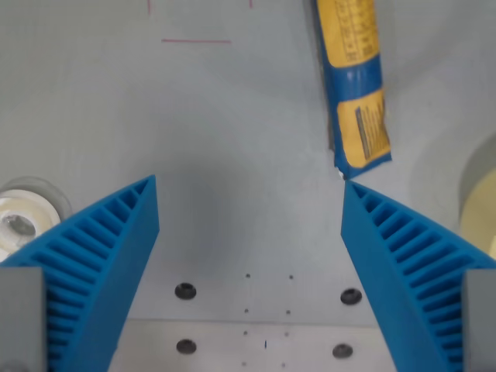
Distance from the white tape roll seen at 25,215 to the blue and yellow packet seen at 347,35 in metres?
0.262 meters
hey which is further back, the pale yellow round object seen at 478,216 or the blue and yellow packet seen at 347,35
The pale yellow round object
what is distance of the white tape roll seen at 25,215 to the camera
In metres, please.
0.353 meters
